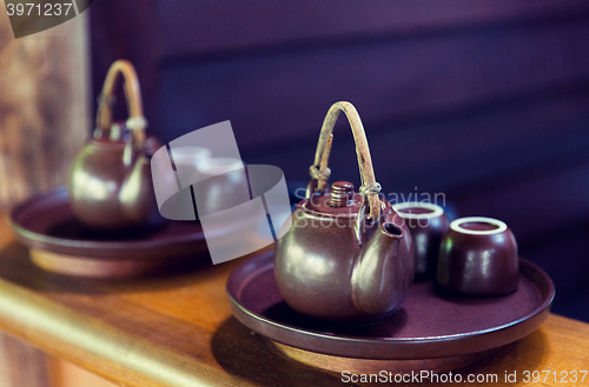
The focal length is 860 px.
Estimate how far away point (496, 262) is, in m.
0.765
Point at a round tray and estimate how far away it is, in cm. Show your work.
Position in the image: (401, 332)
Opposite edges: (233, 313), (540, 322)
Apparent span = √((540 − 233)² + (322 − 313)²) = 307 px
True span ≈ 25.6 cm
Depth = focal length × true span ÷ apparent span = 860 × 25.6 ÷ 307 = 71.7 cm
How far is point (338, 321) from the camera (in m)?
0.706
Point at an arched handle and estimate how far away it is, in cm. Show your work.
Position in the image: (361, 153)
Opposite edges: (329, 109), (372, 218)
Apparent span = √((372 − 329)² + (218 − 109)²) = 117 px
True span ≈ 9.5 cm
Depth = focal length × true span ÷ apparent span = 860 × 9.5 ÷ 117 = 69.8 cm
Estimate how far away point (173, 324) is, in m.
0.815
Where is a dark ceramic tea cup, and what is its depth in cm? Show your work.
Position in the image: (478, 258)
Opposite edges: (441, 246), (518, 271)
Apparent span = √((518 − 441)² + (271 − 246)²) = 81 px
True span ≈ 7.3 cm
Depth = focal length × true span ÷ apparent span = 860 × 7.3 ÷ 81 = 77.5 cm
